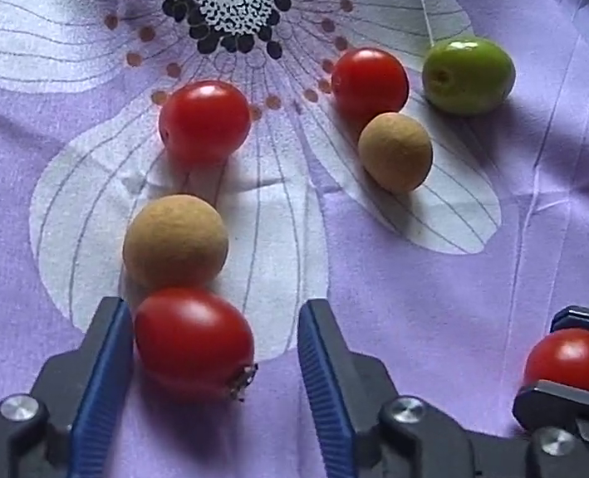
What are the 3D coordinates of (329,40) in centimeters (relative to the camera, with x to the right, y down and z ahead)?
(1.5, -7.8, 19.2)

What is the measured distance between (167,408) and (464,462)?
0.069m

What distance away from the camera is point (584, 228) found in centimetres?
18.5

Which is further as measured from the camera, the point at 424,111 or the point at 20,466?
the point at 424,111

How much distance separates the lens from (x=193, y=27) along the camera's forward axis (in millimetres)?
168

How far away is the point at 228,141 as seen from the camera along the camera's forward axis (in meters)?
0.146

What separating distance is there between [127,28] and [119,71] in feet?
0.061

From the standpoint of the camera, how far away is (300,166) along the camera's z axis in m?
0.165

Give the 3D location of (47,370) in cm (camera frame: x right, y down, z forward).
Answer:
(-4.5, 2.6, 8.6)

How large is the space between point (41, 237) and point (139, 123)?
55 millimetres

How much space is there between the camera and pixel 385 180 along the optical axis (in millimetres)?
164

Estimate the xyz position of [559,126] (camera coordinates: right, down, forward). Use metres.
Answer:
(0.117, -0.045, 0.196)

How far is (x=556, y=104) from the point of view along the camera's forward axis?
20.1cm

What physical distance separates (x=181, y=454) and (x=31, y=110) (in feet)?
0.325

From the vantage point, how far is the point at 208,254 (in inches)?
4.92

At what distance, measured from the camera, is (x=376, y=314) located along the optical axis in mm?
150

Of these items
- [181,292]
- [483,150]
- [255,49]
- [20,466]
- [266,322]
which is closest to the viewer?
[20,466]

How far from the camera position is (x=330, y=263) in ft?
0.503

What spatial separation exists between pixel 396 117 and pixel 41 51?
0.116 m

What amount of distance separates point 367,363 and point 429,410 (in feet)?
0.064

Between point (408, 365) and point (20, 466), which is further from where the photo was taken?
point (408, 365)

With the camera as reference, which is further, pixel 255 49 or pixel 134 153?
pixel 255 49

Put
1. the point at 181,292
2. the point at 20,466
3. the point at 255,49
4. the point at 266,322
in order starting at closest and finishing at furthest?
the point at 20,466 → the point at 181,292 → the point at 266,322 → the point at 255,49
